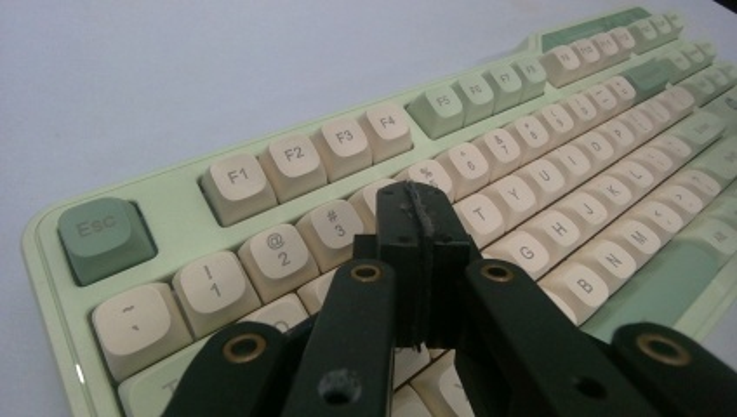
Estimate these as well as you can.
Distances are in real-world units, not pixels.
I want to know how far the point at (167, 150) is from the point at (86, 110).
approx. 0.042 metres
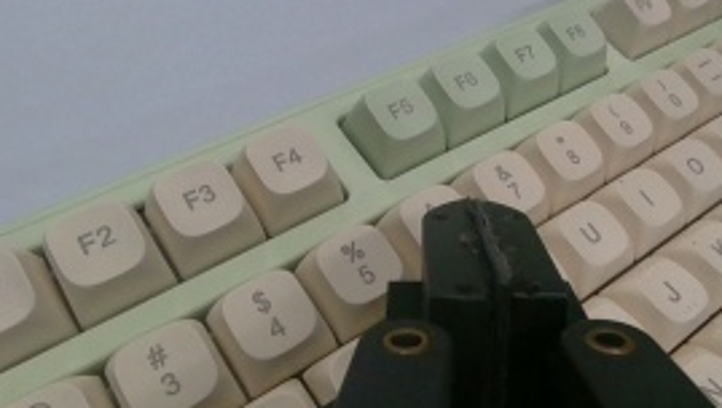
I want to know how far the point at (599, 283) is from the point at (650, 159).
approx. 0.040 metres
